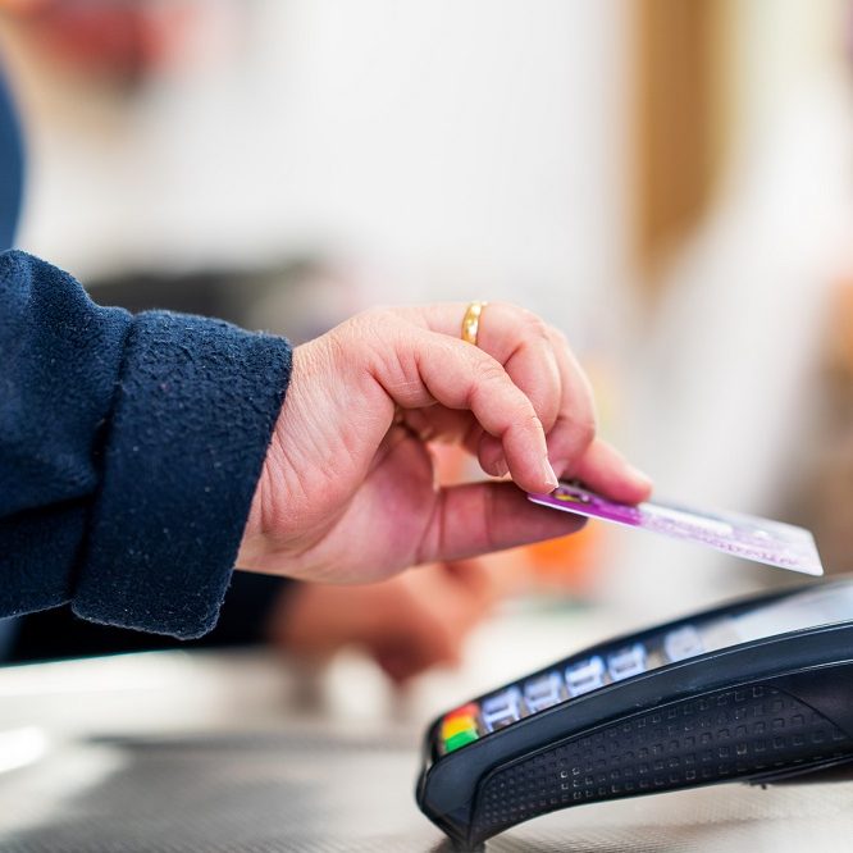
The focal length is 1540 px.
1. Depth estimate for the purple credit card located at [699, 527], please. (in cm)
It's about 43.3 cm away.
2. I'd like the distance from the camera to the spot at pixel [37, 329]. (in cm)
Looks like 39.2 cm.
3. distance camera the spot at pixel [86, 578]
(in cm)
Roughly 39.8 cm.
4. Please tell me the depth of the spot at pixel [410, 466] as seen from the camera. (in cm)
Its depth is about 48.1 cm.
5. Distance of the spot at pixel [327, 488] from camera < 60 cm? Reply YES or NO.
YES
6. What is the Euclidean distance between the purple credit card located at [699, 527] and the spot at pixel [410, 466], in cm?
Best guess: 9.6 cm.
